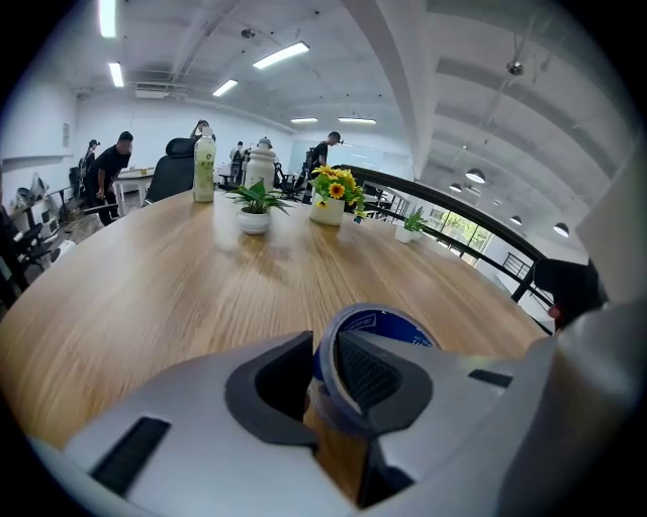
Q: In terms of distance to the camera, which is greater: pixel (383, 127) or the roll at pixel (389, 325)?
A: pixel (383, 127)
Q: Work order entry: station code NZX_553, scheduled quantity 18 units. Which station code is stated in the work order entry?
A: NZX_553
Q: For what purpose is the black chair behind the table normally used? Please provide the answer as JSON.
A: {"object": "black chair", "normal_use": "sitting"}
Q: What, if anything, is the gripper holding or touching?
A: The gripper is holding a roll of tape with blue on its inner surface.
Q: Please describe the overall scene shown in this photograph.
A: The photograph shows a bright indoor workspace with white walls, ceiling lights and a large wooden table in the foreground. Potted plants, yellow flowers and a bottle stand on the far side of the table. Several people in dark clothing are visible in the background.
